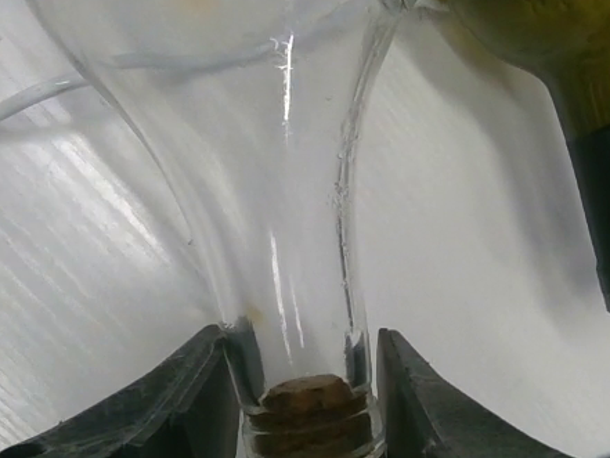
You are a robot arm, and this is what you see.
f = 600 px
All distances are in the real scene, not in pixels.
If I drew a straight line from pixel (11, 47) to pixel (248, 159), how long would it be?
=> About 7.8cm, straight-line.
How far does the camera sit from pixel (227, 126)?
=> Maybe 15.5cm.
how far pixel (605, 169) from pixel (121, 161)
=> 14.1cm or so.
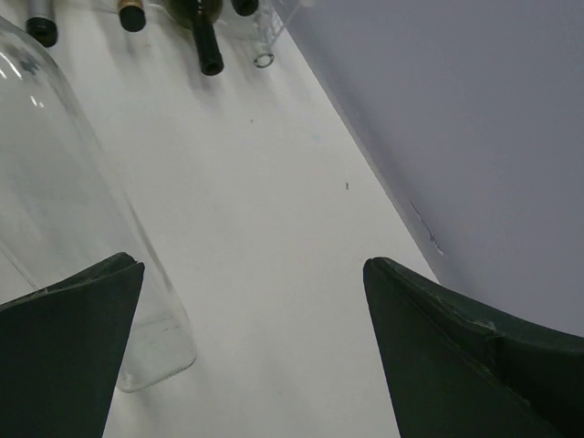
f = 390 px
If I drew a straight line from pixel (201, 335) to pixel (297, 111), how long would it be?
=> About 35.8cm, straight-line.
How far does the camera sit from pixel (201, 335)?
=> Maybe 37.2cm.
how far pixel (116, 76) from pixel (172, 417)
=> 36.9cm or so.
